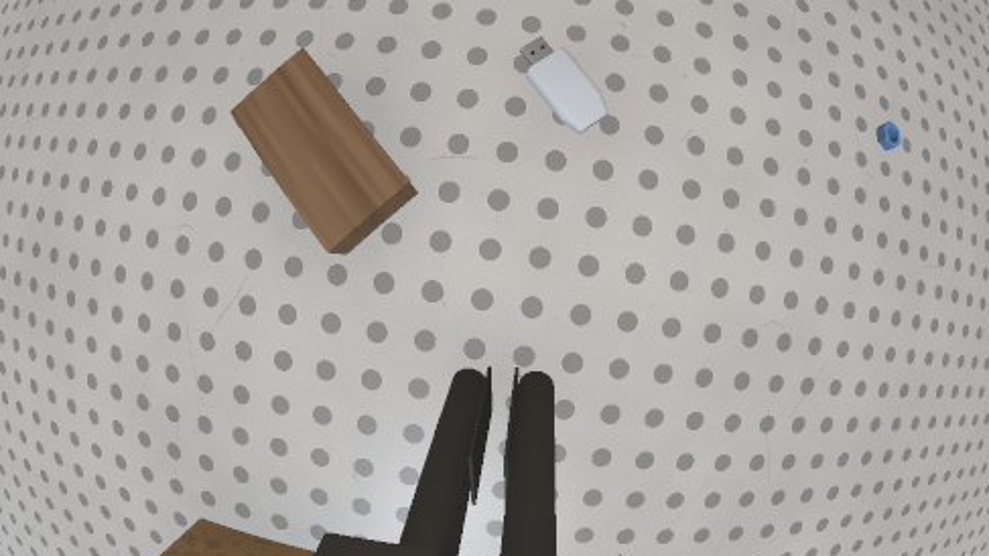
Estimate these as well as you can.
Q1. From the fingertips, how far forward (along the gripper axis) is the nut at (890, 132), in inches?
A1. 1.9

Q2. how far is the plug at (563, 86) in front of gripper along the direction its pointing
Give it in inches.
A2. 1.1

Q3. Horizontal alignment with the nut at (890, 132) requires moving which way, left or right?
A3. right

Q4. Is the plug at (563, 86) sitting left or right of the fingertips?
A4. right

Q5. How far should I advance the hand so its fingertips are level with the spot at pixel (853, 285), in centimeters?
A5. 2.8

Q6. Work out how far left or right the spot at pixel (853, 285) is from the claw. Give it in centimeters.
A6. right: 12.2

